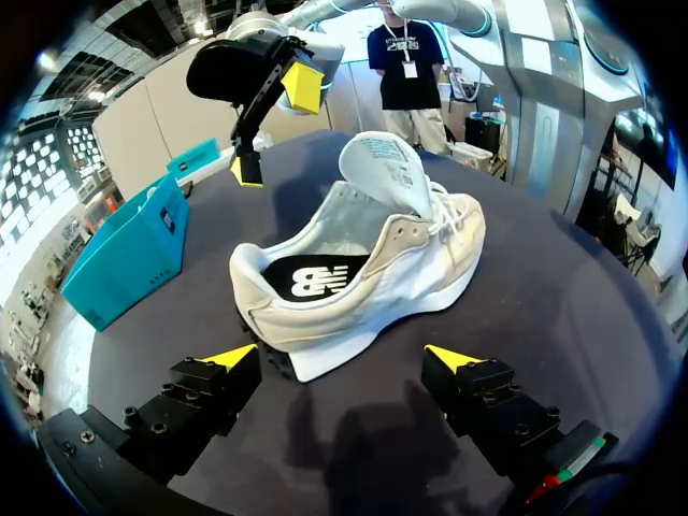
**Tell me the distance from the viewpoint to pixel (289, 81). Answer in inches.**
4.6 inches, roughly.

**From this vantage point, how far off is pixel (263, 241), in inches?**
Maybe 13.9 inches.

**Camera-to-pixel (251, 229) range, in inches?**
I'd say 15.4 inches.

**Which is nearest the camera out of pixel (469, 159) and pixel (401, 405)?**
It looks like pixel (401, 405) is nearer.

